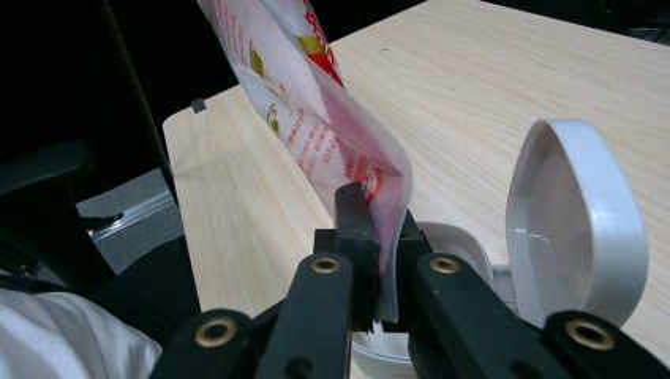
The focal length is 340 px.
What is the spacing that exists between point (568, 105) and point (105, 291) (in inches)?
23.31

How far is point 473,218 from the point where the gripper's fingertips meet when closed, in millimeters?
224

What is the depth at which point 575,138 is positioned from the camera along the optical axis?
104 millimetres

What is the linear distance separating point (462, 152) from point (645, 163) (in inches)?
6.06

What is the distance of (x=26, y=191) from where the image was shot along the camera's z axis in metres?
0.400

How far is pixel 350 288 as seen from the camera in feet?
0.215

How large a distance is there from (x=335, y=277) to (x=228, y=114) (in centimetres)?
51.7

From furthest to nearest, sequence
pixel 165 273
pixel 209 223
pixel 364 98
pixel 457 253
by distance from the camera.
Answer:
pixel 364 98, pixel 165 273, pixel 209 223, pixel 457 253

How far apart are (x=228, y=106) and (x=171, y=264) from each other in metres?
0.261

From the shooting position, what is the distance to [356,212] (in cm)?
9.4

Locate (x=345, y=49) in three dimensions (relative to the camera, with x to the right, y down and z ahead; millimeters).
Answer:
(19, -245, 602)

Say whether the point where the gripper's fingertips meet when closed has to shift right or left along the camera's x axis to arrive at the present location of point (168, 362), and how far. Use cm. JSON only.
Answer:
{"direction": "left", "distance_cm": 3.3}

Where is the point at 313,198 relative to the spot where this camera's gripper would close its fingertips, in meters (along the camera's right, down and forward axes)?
(-0.031, 0.003, 0.256)

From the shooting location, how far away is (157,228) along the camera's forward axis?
128.3 cm

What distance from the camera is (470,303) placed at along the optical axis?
0.061 metres

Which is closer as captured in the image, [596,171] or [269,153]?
[596,171]

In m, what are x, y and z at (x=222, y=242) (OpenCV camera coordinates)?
(-0.116, 0.055, 0.354)

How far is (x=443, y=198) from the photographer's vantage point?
328 millimetres

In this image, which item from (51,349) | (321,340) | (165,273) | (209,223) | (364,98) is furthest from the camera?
(364,98)

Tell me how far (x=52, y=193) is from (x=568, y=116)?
0.604 m

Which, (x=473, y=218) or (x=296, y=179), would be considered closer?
(x=473, y=218)

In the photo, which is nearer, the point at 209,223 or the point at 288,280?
the point at 288,280

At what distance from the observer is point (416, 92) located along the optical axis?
0.459 m

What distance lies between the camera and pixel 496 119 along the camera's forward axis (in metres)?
0.387

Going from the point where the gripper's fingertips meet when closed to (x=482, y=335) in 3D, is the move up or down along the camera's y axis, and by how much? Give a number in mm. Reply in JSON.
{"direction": "down", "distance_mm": 17}

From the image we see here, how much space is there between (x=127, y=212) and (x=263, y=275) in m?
1.293

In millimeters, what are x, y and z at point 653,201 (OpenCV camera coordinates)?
(258, 10, 276)
